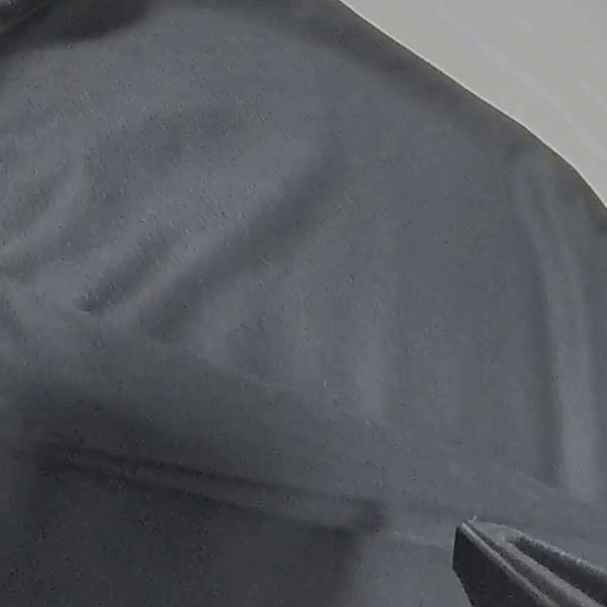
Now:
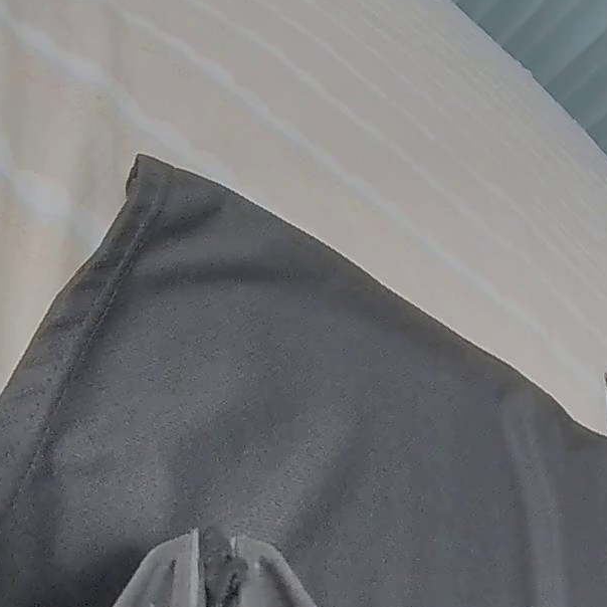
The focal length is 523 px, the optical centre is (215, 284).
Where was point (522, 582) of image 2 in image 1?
[539, 355]
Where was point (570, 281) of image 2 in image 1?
[601, 79]
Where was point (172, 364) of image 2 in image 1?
[97, 65]
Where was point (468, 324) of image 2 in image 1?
[475, 83]
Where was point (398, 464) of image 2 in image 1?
[380, 195]
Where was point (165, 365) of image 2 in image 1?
[88, 65]
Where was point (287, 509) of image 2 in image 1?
[234, 217]
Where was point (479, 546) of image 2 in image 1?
[485, 303]
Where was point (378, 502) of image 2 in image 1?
[353, 230]
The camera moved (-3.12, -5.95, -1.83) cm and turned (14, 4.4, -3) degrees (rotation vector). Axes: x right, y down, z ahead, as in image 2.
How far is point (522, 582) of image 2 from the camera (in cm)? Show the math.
Match in image 1: (539, 355)
Lens distortion: too large to triangulate
Estimated depth ≈ 20.6 cm
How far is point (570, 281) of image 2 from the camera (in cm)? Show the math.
Match in image 1: (601, 79)
Lens distortion: too large to triangulate
Estimated depth ≈ 44.4 cm
